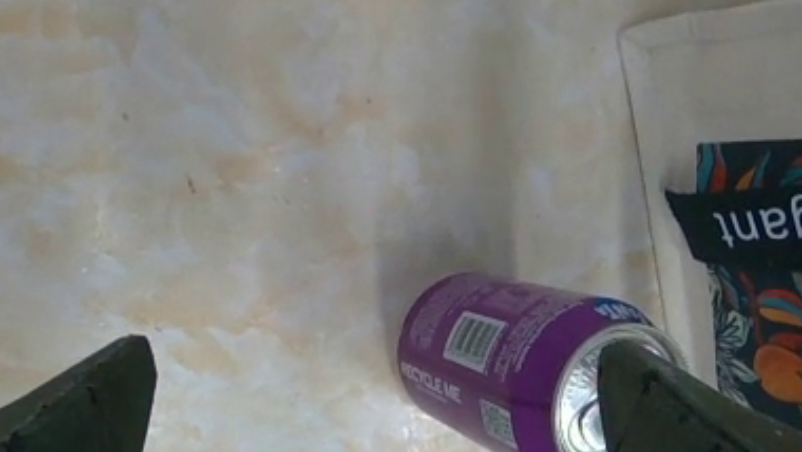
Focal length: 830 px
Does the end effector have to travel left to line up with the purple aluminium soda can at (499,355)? no
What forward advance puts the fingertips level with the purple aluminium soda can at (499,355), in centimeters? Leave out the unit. 7.0
